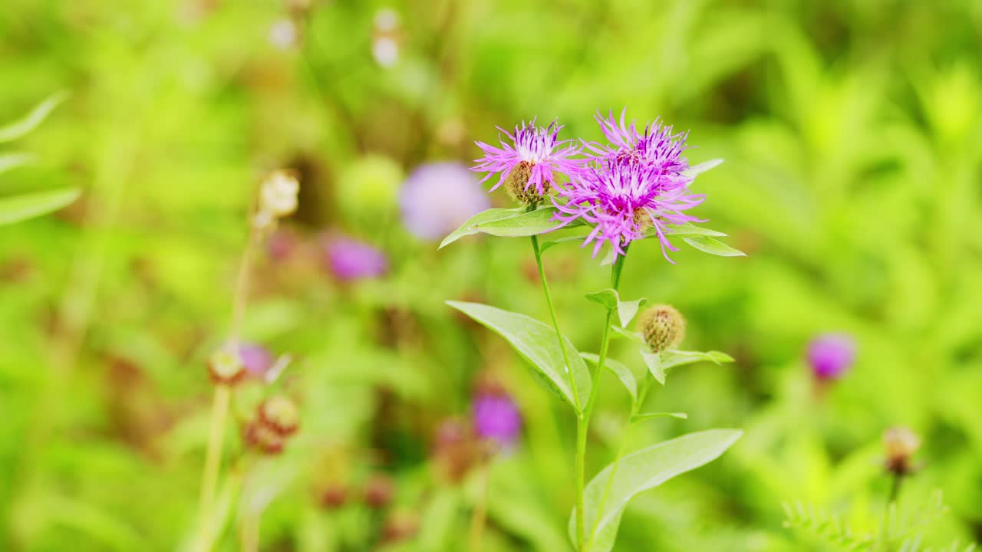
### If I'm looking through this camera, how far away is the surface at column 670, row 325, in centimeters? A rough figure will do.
I'd estimate 39cm.

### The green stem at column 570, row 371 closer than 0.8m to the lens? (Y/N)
Y.

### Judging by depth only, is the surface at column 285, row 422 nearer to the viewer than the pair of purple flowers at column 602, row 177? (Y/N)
N.

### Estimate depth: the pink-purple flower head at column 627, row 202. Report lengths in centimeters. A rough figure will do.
Somewhere near 37cm.

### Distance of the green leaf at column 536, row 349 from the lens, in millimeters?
386mm from the camera.

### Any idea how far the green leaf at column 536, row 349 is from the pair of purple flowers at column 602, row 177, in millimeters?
Best guess: 58mm.

